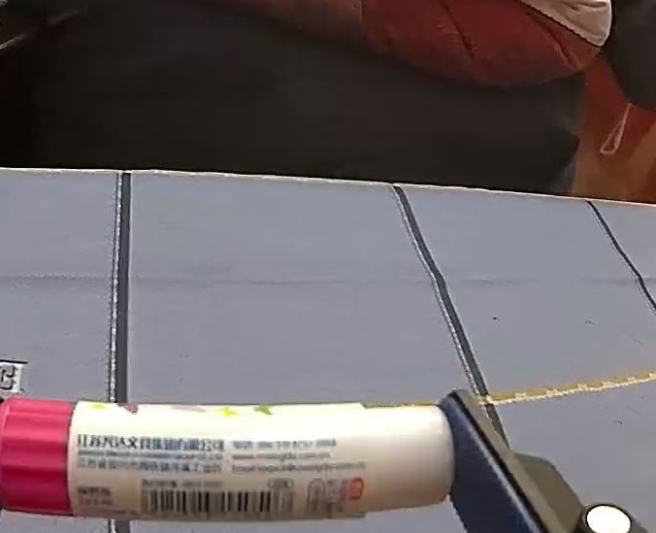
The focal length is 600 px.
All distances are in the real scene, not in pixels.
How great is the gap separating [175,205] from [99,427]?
231 millimetres

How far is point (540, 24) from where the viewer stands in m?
0.428

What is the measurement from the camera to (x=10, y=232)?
10.74 inches

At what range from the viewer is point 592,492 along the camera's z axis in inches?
9.81

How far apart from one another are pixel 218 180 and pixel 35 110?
0.445m

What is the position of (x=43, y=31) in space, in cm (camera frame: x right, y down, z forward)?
(-31.2, -26.4, 57.5)

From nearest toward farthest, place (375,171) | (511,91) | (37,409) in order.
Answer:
1. (37,409)
2. (511,91)
3. (375,171)

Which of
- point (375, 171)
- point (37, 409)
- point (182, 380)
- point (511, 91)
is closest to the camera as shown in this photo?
point (37, 409)

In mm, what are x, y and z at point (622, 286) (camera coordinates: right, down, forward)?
(198, 15, 364)

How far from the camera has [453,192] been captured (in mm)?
386

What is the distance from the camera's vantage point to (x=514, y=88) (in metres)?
0.491

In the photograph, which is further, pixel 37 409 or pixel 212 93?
pixel 212 93

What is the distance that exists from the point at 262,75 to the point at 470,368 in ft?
1.198

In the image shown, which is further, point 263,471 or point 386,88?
point 386,88

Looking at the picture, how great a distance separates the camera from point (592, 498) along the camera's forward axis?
0.247 m

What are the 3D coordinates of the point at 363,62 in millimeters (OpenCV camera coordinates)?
(35, -178, 506)

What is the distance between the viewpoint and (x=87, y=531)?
0.612 ft

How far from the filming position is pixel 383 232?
1.120 feet

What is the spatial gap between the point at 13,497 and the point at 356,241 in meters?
0.256

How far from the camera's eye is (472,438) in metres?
0.103

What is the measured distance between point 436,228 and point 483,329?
77 millimetres

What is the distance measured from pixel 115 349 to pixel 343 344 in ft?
0.339
